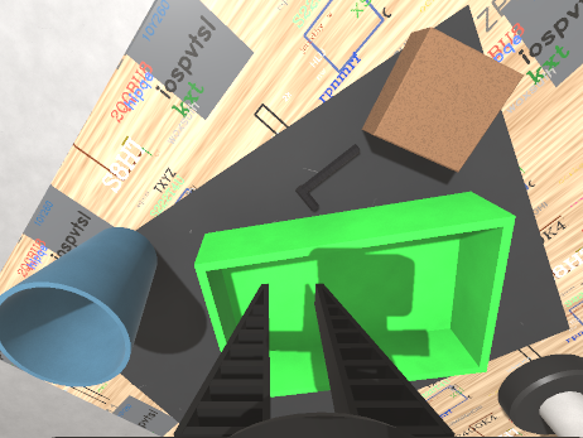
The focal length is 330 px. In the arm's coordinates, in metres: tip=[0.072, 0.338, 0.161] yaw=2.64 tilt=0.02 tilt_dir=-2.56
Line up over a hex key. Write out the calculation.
Hex key: at (323, 174)
Where the gripper would land: (278, 202)
Offset right in the picture ≈ 0.030 m
Offset up in the picture ≈ 0.021 m
Picture right, in the arm's axes = (cos(yaw), sin(yaw)) = (cos(2.64), sin(2.64)) = (-0.877, 0.481)
Picture up, in the arm's axes = (-sin(yaw), cos(yaw)) = (-0.481, -0.877)
Move = offset right × picture right + offset up × picture up = 0.030 × (-0.877, 0.481) + 0.021 × (-0.481, -0.877) = (-0.036, -0.004) m
Target = tip + move = (0.072, 0.338) + (-0.036, -0.004) = (0.036, 0.334) m
Length of the move = √((-0.036)² + (-0.004)²) = 0.036 m
Lined up before moving (within 0.02 m)? 0.036 ≥ 0.02, so no
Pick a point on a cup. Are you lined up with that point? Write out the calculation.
Cup: at (72, 322)
Where the gripper would land: (278, 202)
Offset right in the picture ≈ -0.143 m
Offset up in the picture ≈ -0.065 m
Picture right, in the arm's axes = (cos(yaw), sin(yaw)) = (cos(2.64), sin(2.64)) = (-0.877, 0.481)
Picture up, in the arm's axes = (-sin(yaw), cos(yaw)) = (-0.481, -0.877)
Move = offset right × picture right + offset up × picture up = -0.143 × (-0.877, 0.481) + (-0.065) × (-0.481, -0.877) = (0.157, -0.012) m
Target = tip + move = (0.072, 0.338) + (0.157, -0.012) = (0.229, 0.326) m
Length of the move = √(0.157² + (-0.012)²) = 0.157 m
Lined up (within 0.02 m)? 0.157 ≥ 0.02, so no
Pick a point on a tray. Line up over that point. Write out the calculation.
Tray: at (380, 285)
Where the gripper would land: (278, 202)
Offset right in the picture ≈ 0.083 m
Offset up in the picture ≈ -0.073 m
Picture right, in the arm's axes = (cos(yaw), sin(yaw)) = (cos(2.64), sin(2.64)) = (-0.877, 0.481)
Picture up, in the arm's axes = (-sin(yaw), cos(yaw)) = (-0.481, -0.877)
Move = offset right × picture right + offset up × picture up = 0.083 × (-0.877, 0.481) + (-0.073) × (-0.481, -0.877) = (-0.038, 0.104) m
Target = tip + move = (0.072, 0.338) + (-0.038, 0.104) = (0.034, 0.442) m
Length of the move = √((-0.038)² + 0.104²) = 0.111 m
Lined up before moving (within 0.02 m)? 0.111 ≥ 0.02, so no
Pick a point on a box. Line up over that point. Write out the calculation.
Box: at (441, 99)
Where the gripper would land: (278, 202)
Offset right in the picture ≈ 0.089 m
Offset up in the picture ≈ 0.069 m
Picture right, in the arm's axes = (cos(yaw), sin(yaw)) = (cos(2.64), sin(2.64)) = (-0.877, 0.481)
Picture up, in the arm's axes = (-sin(yaw), cos(yaw)) = (-0.481, -0.877)
Move = offset right × picture right + offset up × picture up = 0.089 × (-0.877, 0.481) + 0.069 × (-0.481, -0.877) = (-0.111, -0.018) m
Target = tip + move = (0.072, 0.338) + (-0.111, -0.018) = (-0.039, 0.320) m
Length of the move = √((-0.111)² + (-0.018)²) = 0.112 m
Lined up before moving (within 0.02 m)? 0.112 ≥ 0.02, so no
